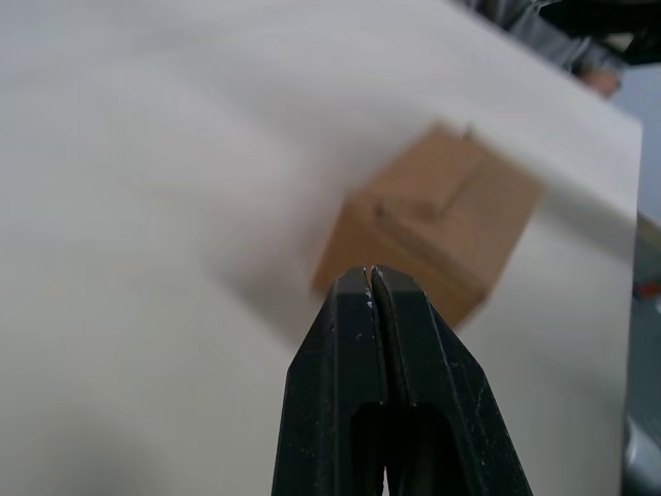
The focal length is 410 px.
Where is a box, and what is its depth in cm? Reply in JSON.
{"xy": [441, 217], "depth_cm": 16.9}
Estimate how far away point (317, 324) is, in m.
0.072
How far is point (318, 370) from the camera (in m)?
0.062
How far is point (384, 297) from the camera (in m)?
0.076
